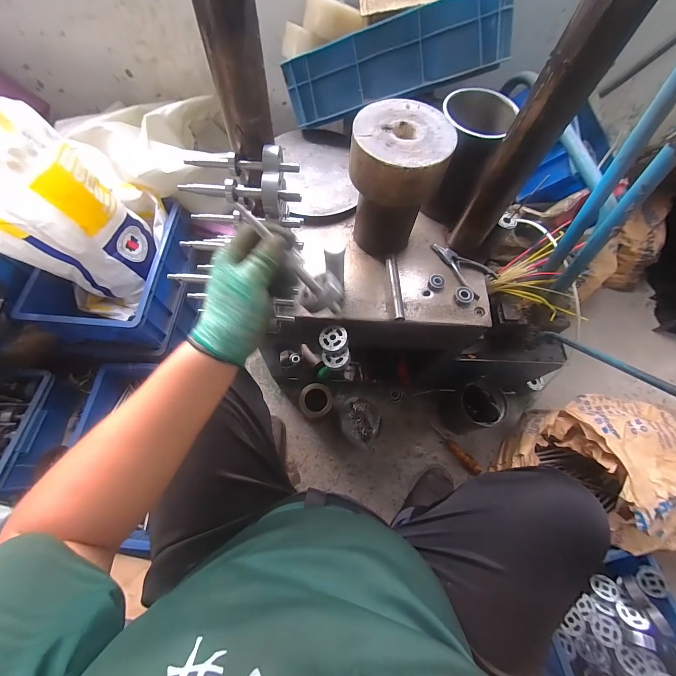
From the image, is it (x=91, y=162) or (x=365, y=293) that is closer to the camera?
(x=365, y=293)

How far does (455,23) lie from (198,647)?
0.892 m

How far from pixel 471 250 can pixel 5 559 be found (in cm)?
73.8

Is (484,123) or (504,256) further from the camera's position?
(504,256)

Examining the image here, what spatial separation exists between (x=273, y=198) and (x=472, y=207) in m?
0.361

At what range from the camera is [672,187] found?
1.161m

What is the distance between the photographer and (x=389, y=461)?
0.879 m

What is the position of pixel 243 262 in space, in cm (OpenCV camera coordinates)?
(-9.3, -7.4, 30.1)

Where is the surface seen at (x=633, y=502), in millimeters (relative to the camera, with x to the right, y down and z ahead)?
(620, 346, 652)

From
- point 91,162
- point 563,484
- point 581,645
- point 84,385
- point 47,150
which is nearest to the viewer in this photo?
point 563,484

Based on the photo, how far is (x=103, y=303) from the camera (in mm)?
845

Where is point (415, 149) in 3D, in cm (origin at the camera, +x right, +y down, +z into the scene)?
(10.7, -25.9, 42.7)

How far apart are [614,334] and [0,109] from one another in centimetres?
182.7

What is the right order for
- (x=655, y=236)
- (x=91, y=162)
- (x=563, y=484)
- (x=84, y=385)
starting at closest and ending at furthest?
(x=563, y=484), (x=91, y=162), (x=84, y=385), (x=655, y=236)

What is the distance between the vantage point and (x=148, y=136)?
758mm

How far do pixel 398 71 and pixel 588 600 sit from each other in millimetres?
1200

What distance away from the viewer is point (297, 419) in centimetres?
91.7

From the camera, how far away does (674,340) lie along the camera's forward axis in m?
1.174

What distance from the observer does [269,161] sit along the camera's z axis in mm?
424

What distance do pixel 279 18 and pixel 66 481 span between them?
3.319 feet

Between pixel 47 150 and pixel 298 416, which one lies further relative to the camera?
pixel 298 416

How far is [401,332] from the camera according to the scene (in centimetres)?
92.7

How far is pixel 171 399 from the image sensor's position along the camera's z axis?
31.0 centimetres
